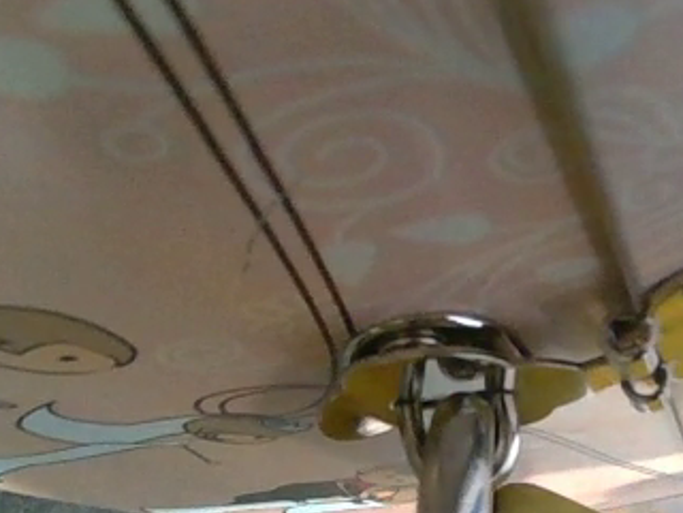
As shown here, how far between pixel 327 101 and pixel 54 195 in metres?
0.019

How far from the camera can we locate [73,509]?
0.545 ft

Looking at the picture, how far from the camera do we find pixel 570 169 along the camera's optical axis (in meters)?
0.054

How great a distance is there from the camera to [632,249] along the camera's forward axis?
0.063 metres

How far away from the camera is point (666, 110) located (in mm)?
49

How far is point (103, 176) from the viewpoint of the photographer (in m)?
0.054

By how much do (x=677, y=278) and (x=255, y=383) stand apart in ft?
0.136

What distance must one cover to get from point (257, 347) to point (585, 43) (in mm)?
43

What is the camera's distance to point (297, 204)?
0.057m

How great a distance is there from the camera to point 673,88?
4.7cm

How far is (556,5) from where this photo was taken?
4.2 cm

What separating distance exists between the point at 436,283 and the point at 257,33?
1.14 inches

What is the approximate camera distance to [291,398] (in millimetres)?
88

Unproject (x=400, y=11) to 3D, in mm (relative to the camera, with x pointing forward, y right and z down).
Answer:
(42, 3, -12)

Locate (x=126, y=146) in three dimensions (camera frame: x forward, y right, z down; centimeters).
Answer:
(5.1, -1.2, -0.7)

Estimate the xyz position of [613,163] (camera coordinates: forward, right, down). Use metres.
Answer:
(0.053, 0.018, -0.006)

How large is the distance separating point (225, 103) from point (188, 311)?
0.084 ft
